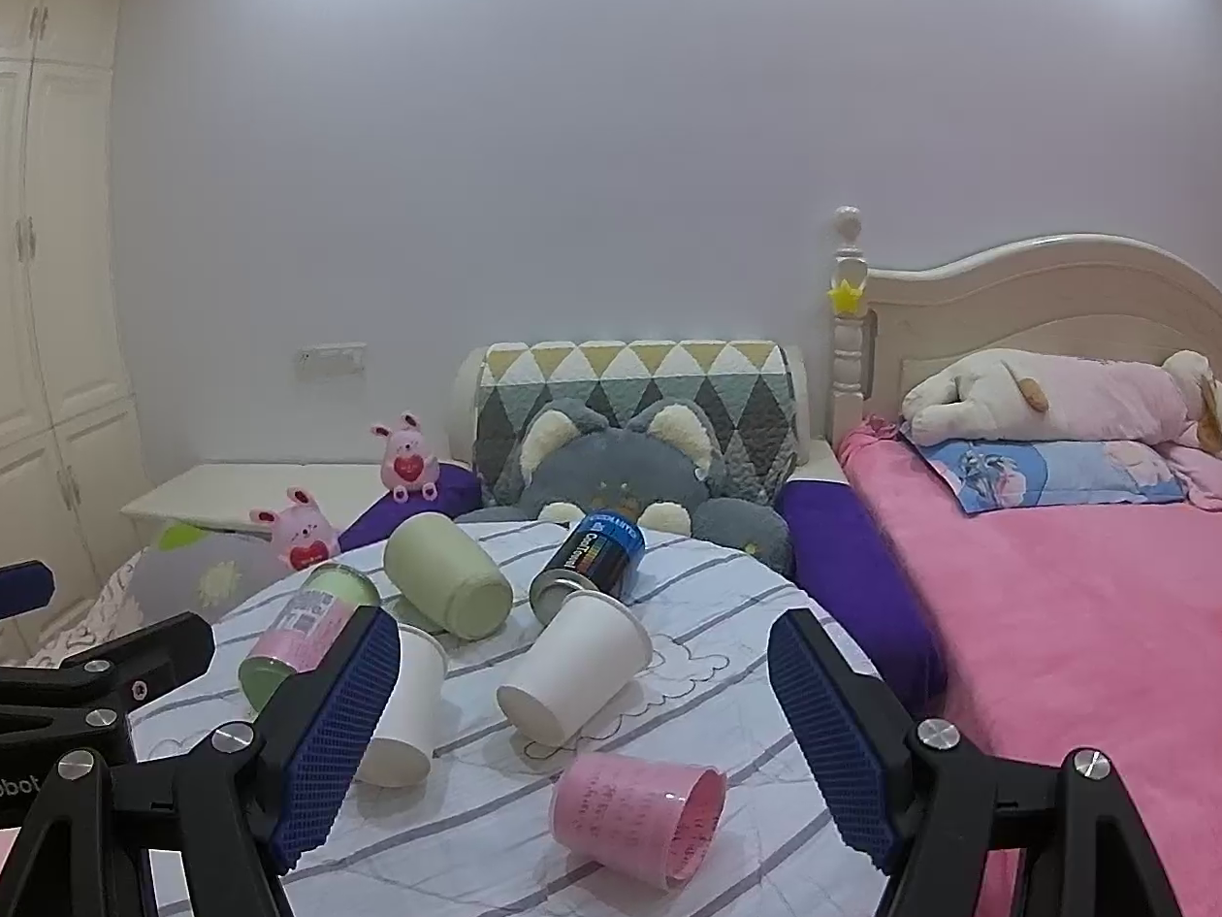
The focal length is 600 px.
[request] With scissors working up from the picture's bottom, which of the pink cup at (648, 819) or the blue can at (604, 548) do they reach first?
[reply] The pink cup
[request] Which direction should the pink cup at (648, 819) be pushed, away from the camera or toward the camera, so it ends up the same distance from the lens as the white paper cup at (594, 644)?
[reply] Away from the camera
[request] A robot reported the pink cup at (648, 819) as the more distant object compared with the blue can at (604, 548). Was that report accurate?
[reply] No
